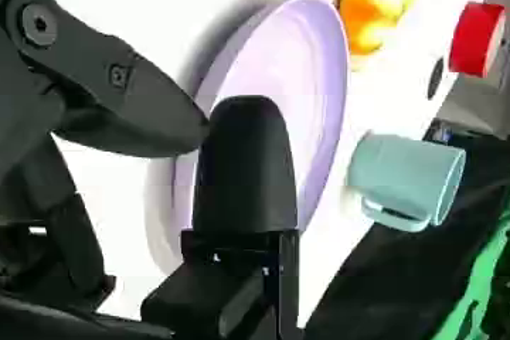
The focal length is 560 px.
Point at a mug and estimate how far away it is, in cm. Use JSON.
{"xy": [405, 179], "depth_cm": 53.9}
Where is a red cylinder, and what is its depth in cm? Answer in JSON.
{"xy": [478, 38], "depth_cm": 72.2}
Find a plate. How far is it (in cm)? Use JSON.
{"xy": [305, 72], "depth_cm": 39.4}
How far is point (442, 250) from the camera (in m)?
1.034
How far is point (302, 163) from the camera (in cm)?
43.1
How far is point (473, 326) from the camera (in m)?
1.315
